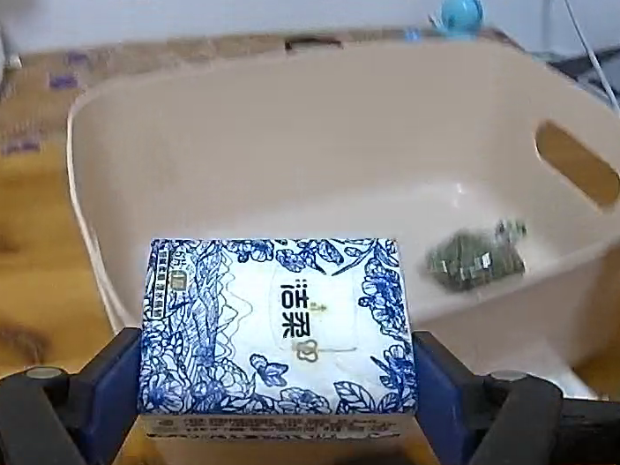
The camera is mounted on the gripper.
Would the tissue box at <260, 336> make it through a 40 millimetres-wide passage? No
